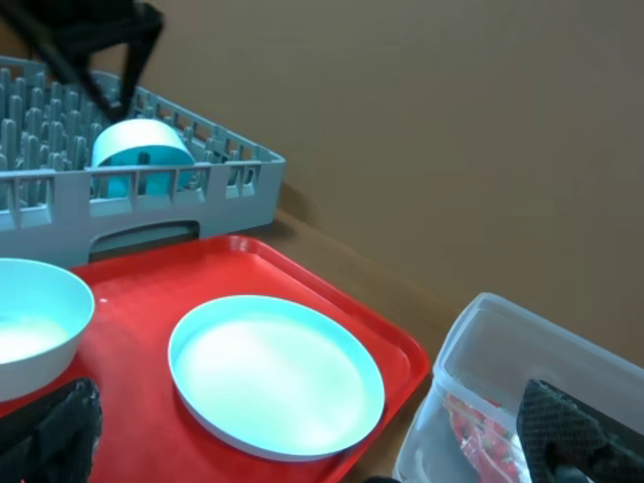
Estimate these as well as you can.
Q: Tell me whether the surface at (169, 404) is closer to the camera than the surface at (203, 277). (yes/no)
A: yes
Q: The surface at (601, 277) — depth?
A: The surface at (601, 277) sits 52.9 centimeters from the camera.
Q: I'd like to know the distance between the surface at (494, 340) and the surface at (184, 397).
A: The segment joining the surface at (494, 340) and the surface at (184, 397) has a length of 28.7 centimeters.
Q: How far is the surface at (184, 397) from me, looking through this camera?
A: From the lens, the surface at (184, 397) is about 30.6 centimeters away.
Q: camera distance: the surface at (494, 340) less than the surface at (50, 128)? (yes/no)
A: yes
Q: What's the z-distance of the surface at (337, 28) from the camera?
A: The z-distance from the camera to the surface at (337, 28) is 63.6 centimeters.
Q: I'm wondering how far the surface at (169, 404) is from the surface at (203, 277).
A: Between the surface at (203, 277) and the surface at (169, 404), the distance is 18.5 centimeters.
